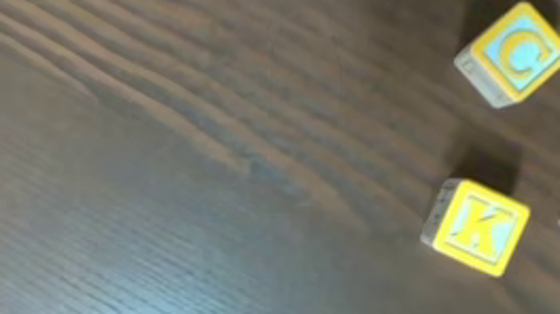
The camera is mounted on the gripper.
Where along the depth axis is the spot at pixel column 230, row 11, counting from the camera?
It's about 31 centimeters away.
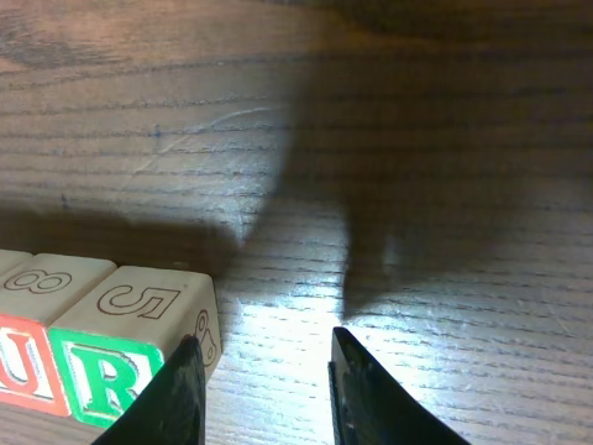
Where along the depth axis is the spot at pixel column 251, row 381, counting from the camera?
It's about 12 centimeters away.
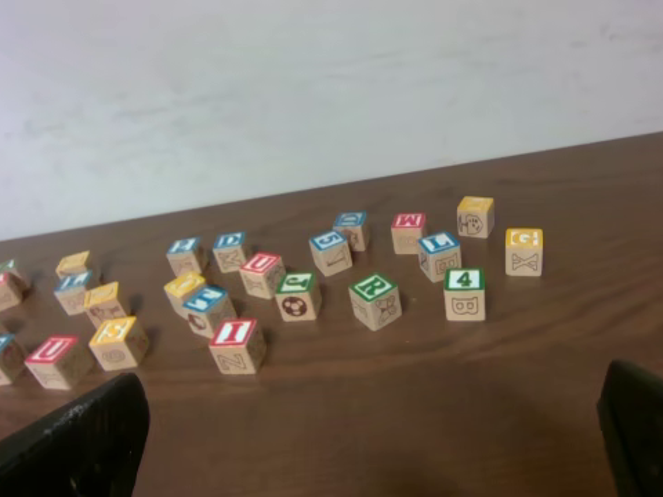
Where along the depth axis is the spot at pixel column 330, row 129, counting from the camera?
It's about 59 centimeters away.
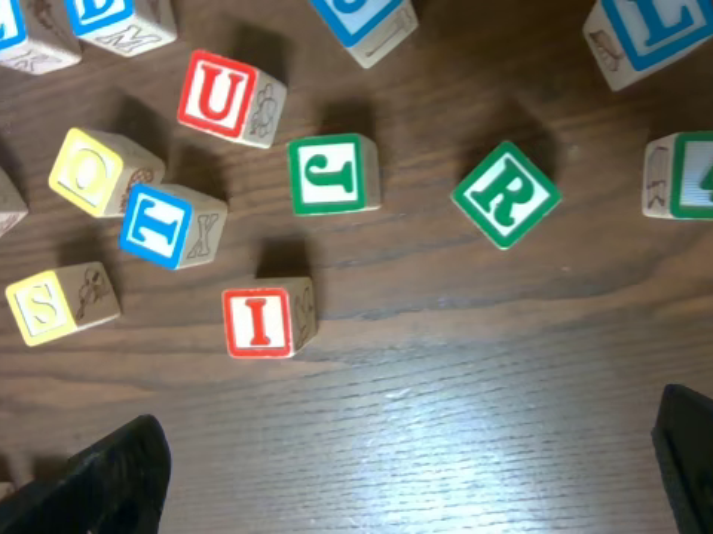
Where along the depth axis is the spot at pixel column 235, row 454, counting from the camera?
It's about 25 centimeters away.
